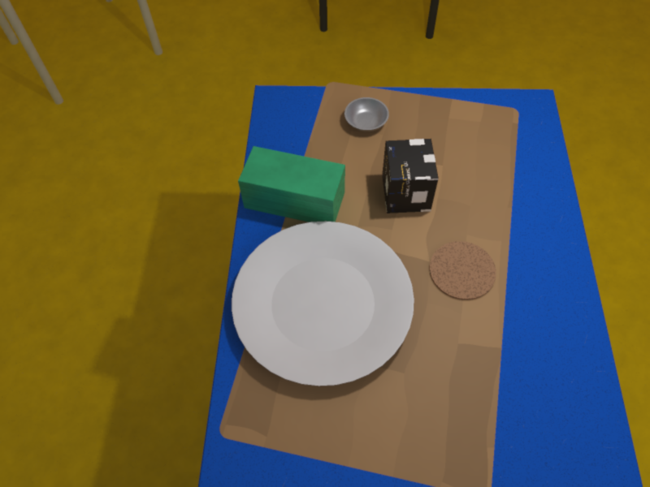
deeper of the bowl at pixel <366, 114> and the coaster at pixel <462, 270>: bowl
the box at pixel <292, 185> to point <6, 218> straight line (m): 1.20
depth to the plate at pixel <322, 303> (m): 0.89
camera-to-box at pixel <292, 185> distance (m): 0.92
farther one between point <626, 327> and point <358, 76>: point <358, 76>
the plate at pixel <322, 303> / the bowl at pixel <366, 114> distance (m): 0.39
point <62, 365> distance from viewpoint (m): 1.49
